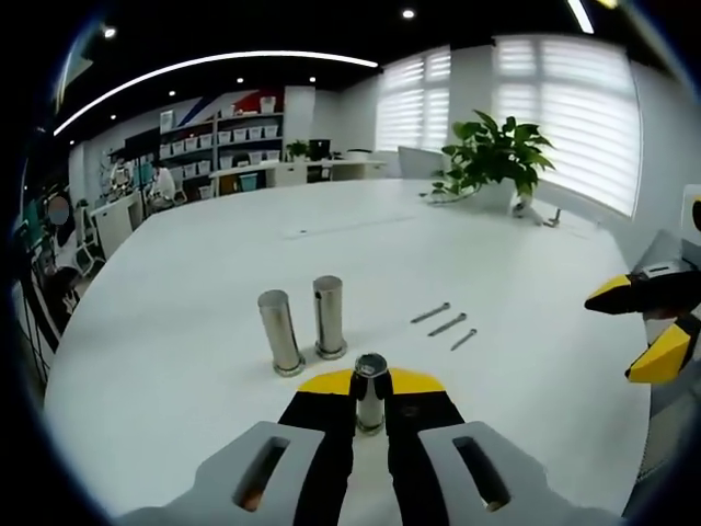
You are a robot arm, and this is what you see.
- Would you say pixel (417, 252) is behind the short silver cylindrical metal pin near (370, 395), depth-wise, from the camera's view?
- Yes
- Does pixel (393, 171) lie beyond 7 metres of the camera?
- No
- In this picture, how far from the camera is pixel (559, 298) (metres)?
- 0.250 metres
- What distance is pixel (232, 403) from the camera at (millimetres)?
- 124 millimetres
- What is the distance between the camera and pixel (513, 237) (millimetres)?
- 470 millimetres
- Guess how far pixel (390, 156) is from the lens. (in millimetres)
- 3216 millimetres
